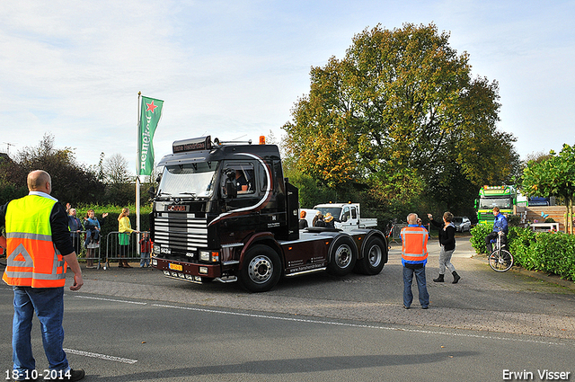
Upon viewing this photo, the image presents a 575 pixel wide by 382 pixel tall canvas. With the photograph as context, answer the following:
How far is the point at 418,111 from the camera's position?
103 ft

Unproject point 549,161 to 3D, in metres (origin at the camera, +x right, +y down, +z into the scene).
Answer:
(7.54, -0.85, 12.96)

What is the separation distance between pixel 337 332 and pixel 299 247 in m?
4.16

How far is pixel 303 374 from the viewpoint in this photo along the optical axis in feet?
15.6

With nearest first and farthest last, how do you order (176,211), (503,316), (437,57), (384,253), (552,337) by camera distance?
(552,337) < (503,316) < (176,211) < (384,253) < (437,57)

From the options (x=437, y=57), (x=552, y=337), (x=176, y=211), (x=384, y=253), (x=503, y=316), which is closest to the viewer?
(x=552, y=337)

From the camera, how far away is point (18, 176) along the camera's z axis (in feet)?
81.9

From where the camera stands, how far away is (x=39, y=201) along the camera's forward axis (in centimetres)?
428

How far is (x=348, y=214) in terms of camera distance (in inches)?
874

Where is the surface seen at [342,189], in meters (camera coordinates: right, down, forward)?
(3.78, -0.12, 30.80)

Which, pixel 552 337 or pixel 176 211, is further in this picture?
pixel 176 211

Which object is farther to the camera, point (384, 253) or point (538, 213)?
point (538, 213)

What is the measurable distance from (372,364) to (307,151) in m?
25.1

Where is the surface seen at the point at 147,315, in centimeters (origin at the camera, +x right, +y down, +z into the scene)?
(-233, 208, 751)

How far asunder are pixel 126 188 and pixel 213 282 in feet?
68.1

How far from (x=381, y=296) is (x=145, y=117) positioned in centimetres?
1097

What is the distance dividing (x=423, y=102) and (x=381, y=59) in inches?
167

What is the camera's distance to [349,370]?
4.89 metres

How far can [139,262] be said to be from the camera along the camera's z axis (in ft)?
48.7

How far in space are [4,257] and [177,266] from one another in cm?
762

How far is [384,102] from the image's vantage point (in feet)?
102

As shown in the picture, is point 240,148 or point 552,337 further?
point 240,148

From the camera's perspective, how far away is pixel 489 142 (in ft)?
104
